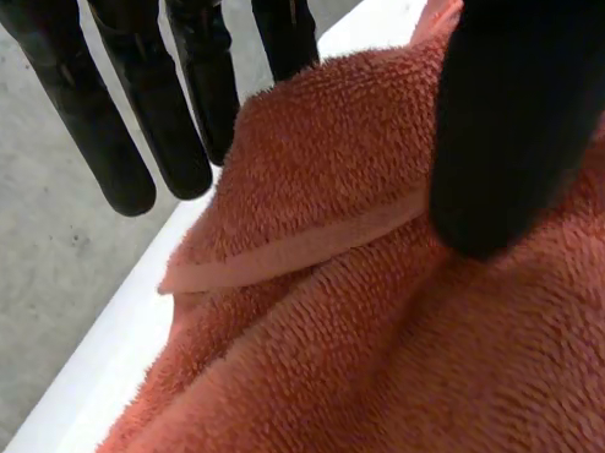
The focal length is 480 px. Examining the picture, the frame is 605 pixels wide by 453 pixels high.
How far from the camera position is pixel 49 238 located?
540 millimetres

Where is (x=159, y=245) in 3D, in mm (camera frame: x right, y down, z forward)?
(-172, 23, 571)

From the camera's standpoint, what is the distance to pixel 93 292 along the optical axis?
554mm

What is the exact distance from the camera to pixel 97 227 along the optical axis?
0.586m

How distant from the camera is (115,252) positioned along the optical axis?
59.2 cm

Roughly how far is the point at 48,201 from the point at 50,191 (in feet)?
0.045

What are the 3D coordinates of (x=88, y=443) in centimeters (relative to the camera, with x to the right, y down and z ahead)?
(-13.1, 13.4, 28.5)

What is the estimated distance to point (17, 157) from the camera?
1.791ft

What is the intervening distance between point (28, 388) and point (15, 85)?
366 mm

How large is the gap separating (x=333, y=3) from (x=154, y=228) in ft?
2.916

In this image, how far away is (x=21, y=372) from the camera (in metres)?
0.472

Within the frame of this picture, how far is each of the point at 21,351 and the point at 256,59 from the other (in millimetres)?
679

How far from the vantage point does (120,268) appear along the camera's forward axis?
0.589m

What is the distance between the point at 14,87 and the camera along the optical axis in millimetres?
572

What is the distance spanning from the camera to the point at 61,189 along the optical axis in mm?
571

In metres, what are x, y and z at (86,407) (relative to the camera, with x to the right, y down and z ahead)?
(-0.158, 0.133, 0.340)
